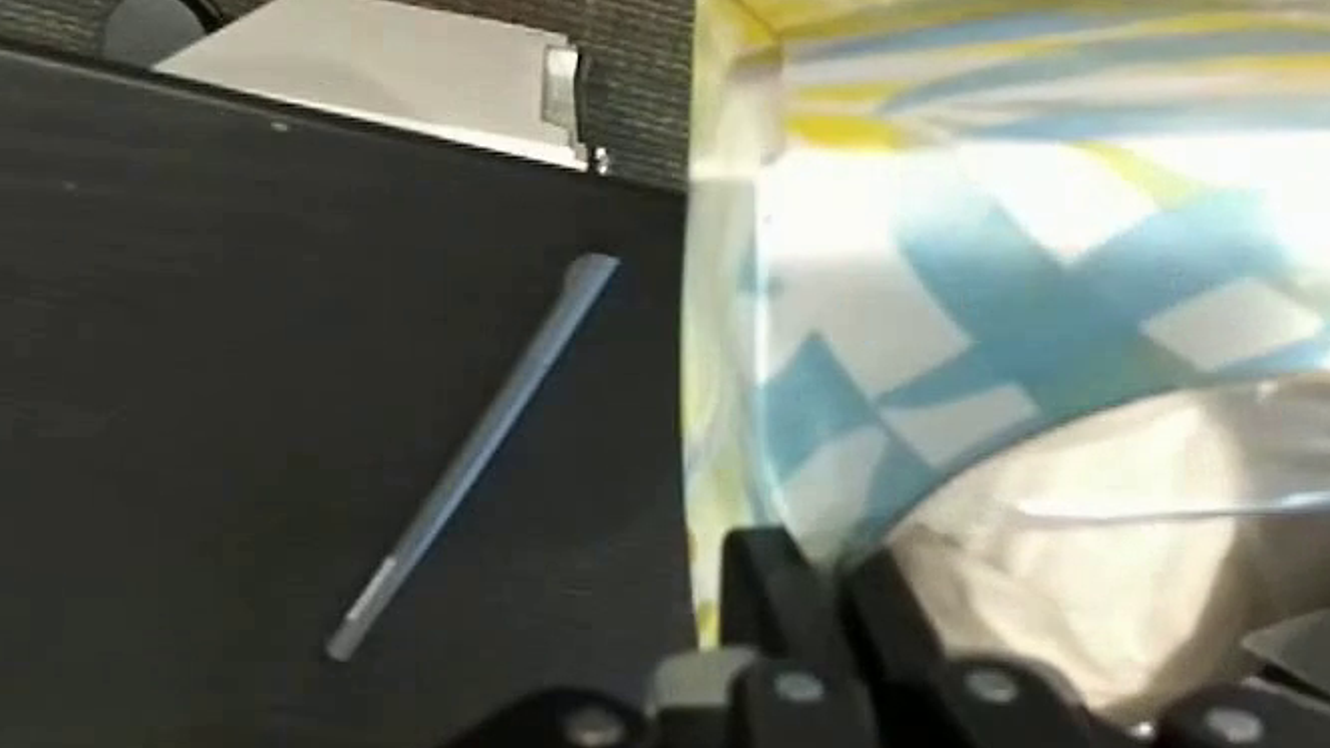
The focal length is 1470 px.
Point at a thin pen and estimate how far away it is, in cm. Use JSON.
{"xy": [474, 456], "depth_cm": 43.4}
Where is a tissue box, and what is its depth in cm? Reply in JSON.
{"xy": [1066, 235], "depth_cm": 14.8}
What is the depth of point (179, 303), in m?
0.416
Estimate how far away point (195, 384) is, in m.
0.426
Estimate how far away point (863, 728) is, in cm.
12.3
